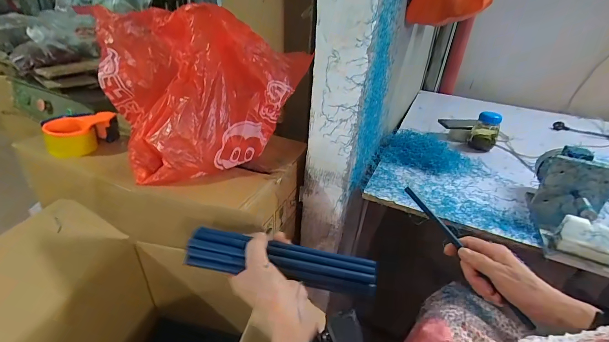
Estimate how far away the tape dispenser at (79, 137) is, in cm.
65.1
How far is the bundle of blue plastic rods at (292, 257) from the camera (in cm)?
37.4
